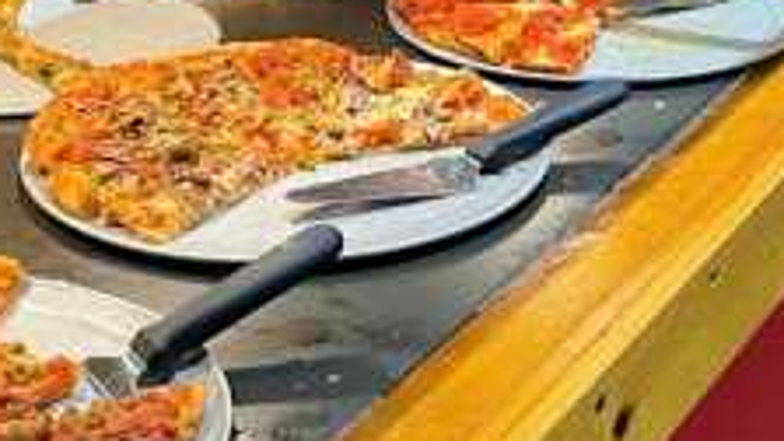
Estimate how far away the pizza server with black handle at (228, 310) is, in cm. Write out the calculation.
Opposite edges: (95, 391), (344, 238)
Physical size ≈ 16.5 cm
Size in the image = sqrt((344 - 95)^2 + (391 - 238)^2) = 292 px
Focal length ≈ 1830 px
Distance from the camera = focal length * physical size / size in the image = 1830 * 16.5 / 292 = 103.4 cm
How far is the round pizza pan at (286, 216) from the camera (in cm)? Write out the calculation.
Opposite edges: (20, 190), (538, 190)
Physical size ≈ 35.1 cm
Size in the image = 538 - 20 = 518 px
Distance from the camera = focal length * physical size / size in the image = 1830 * 35.1 / 518 = 124.0 cm
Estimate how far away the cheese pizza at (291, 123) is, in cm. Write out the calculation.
Opposite edges: (20, 180), (502, 88)
Physical size ≈ 36.2 cm
Size in the image = sqrt((502 - 20)^2 + (180 - 88)^2) = 491 px
Distance from the camera = focal length * physical size / size in the image = 1830 * 36.2 / 491 = 134.9 cm
